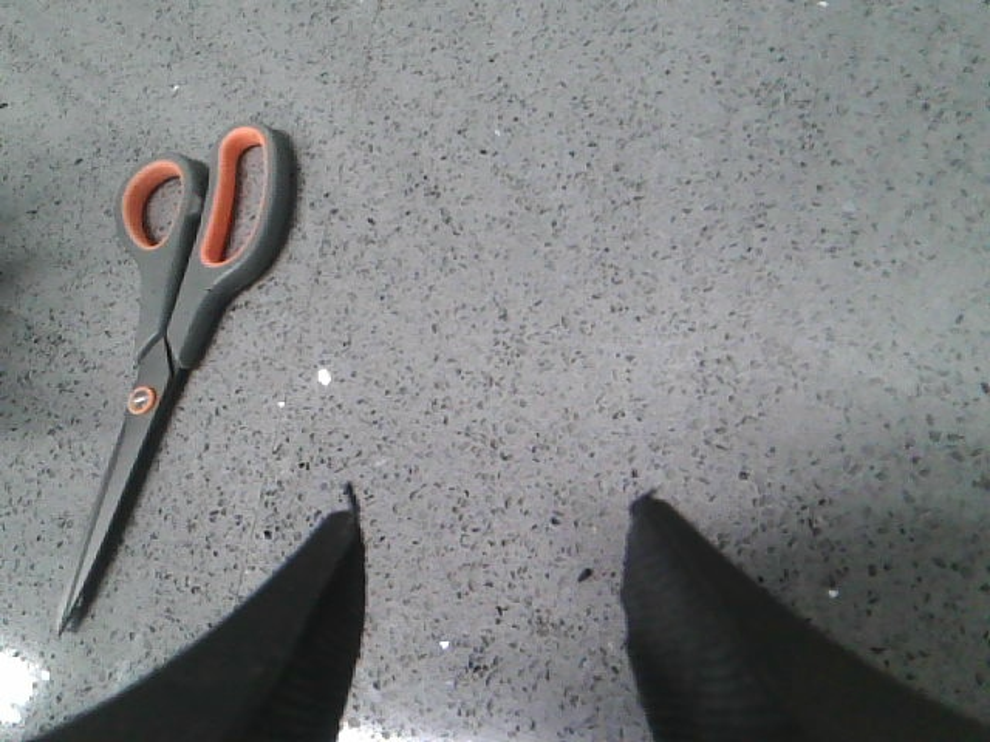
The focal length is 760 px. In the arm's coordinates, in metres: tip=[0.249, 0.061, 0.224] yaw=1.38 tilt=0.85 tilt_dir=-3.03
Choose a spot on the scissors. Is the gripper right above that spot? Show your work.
Scissors: pixel (178, 325)
Going straight down, the gripper lands at: (633, 625)
Gap right in the image: about -0.155 m
Gap up in the image: about 0.114 m
Image right, in the arm's axes = (cos(yaw), sin(yaw)) = (cos(1.38), sin(1.38)) = (0.190, 0.982)
Image up, in the arm's axes = (-sin(yaw), cos(yaw)) = (-0.982, 0.190)
Move = gap right * image right + gap up * image up = -0.155 * (0.190, 0.982) + 0.114 * (-0.982, 0.190) = (-0.141, -0.131) m
Target = tip + move = (0.249, 0.061) + (-0.141, -0.131) = (0.108, -0.070) m
Length of the move = sqrt((-0.141)^2 + (-0.131)^2) = 0.192 m
Lined up (within 0.02 m)? 0.192 >= 0.02, so no
